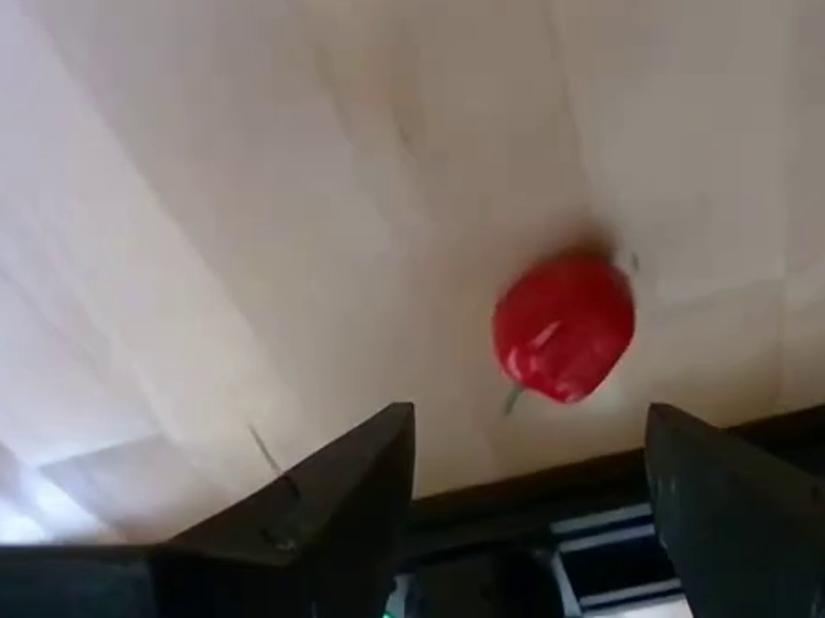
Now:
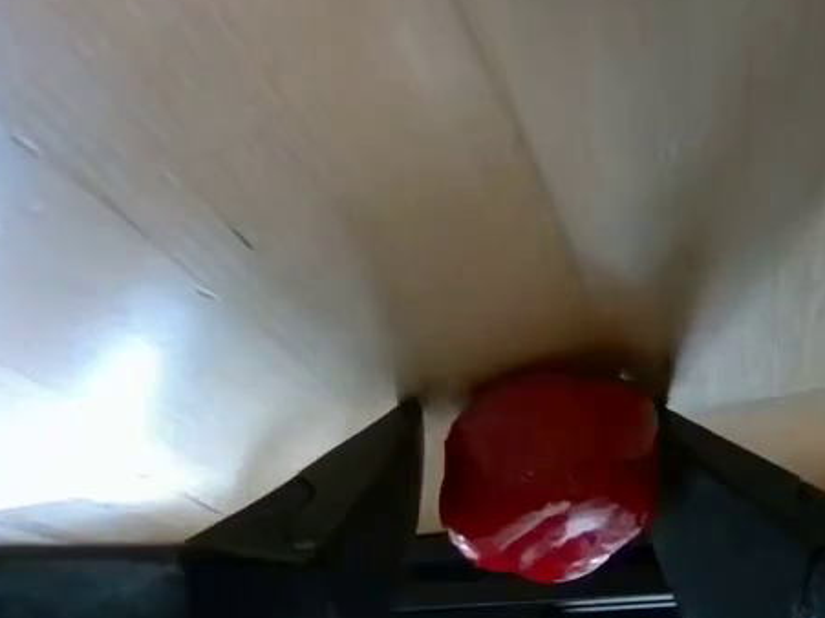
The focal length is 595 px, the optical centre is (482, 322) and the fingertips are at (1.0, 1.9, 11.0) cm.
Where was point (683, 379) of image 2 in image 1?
[645, 276]
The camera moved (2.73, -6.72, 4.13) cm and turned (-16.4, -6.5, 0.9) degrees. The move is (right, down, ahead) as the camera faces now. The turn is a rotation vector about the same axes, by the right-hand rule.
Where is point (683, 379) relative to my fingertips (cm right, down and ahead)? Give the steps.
In image 1: (645, 276)
Lens distortion: small
Without the rotation = (645, 276) rotated by (16.4, 6.5, -0.9) degrees = (733, 86)
Parallax in y = 86 − 379 = -293 px
Pixels from centre = 86 − 322 = -236 px
Depth = (focal length × move down − pixels from centre × move ahead) / parallax = (595 × (-6.72) − (-236) × 4.13) / (-293) = (-3998.4 − (-974.68)) / (-293) = -3023.72 / (-293) = 10.3 cm
Right of the camera = (x − centre x) × depth / focal length = (683 − 482) × 10.3 / 595 = 3.5 cm
Down from the camera = (y − centre y) × depth / focal length = (379 − 322) × 10.3 / 595 = 1.0 cm
Offset = (right, down, depth) − fingertips = (3.5, 1.0, 10.3) − (1.0, 1.9, 11.0) = (2.5, -0.9, -0.7) cm
Between the fingers? maybe
